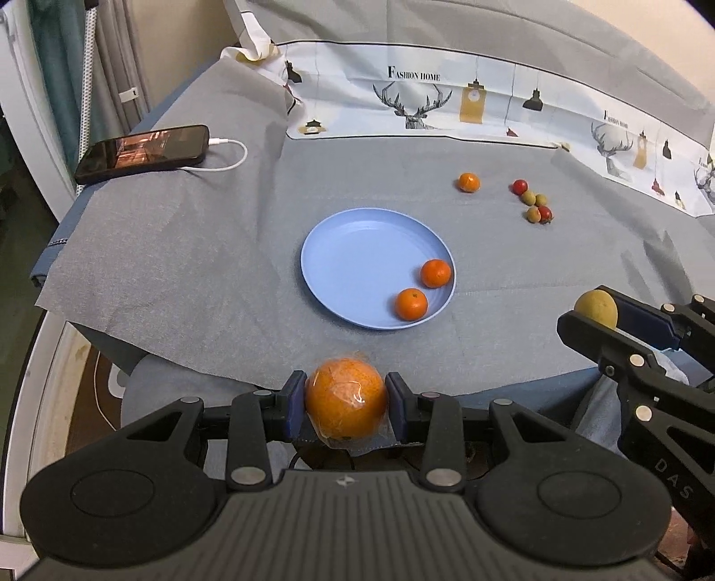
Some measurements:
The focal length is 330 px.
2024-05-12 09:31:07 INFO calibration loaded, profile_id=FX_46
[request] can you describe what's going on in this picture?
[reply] a black gripper in the foreground is holding a plastic-wrapped orange fruit in front of a surface covered with grey cloth. on the cloth there's a light blue plate with two small orange fruits, plus a few more small round items and a phone with a white cable. a second black gripper on the right is holding a yellowish round object.
[request] Compute the depth of the phone at x=143, y=153 in camera coordinates.
[reply] 0.291 m.
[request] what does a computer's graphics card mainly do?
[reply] it renders the images that get shown on the screen.
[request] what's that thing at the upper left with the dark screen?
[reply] it's a phone with a white cable plugged into it.
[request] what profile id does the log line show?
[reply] FX_46
[request] Estimate how far the large orange at x=345, y=404 lies from the printed white cloth at x=491, y=107 in the physical scene.
[reply] 0.832 m.
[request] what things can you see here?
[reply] plate, small orange fruits, phone with cable, grey cloth, printed strip, two black grippers
[request] Find the depth of the spot at pixel x=75, y=220.
[reply] 0.241 m.
[request] nearer the camera? the spot at pixel x=213, y=226 or the printed white cloth at x=491, y=107
[reply] The spot at pixel x=213, y=226.
